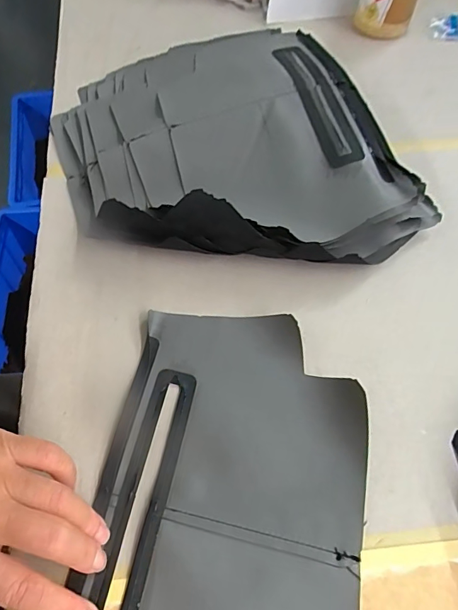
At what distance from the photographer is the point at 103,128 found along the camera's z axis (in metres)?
0.432

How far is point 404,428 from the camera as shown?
0.989ft

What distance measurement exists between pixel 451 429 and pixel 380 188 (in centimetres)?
18.6

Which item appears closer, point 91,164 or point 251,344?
point 251,344

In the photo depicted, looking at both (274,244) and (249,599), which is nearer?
(249,599)

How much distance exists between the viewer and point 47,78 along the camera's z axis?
2423 mm

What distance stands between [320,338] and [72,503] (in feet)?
0.684

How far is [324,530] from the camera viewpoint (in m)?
0.255

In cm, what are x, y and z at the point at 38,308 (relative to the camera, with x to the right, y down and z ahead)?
(-15.6, 0.4, 32.5)

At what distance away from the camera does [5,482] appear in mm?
205

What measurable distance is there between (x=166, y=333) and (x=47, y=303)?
10.1 cm

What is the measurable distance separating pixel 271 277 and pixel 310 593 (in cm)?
22.2

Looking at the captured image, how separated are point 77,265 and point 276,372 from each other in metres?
0.188

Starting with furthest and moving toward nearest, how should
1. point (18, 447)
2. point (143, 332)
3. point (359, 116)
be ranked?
point (359, 116) > point (143, 332) > point (18, 447)

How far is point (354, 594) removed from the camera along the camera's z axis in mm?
240

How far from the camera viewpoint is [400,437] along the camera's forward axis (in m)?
0.298

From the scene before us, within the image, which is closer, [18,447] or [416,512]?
[18,447]

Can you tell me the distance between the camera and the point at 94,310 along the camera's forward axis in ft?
1.075

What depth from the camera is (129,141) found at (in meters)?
0.391

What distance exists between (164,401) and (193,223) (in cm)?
14.2

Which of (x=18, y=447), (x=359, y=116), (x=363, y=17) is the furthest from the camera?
(x=363, y=17)

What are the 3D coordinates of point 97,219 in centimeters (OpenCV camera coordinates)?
(-11.7, -7.3, 36.6)

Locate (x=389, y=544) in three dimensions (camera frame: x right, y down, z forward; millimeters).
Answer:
(94, 146, 258)
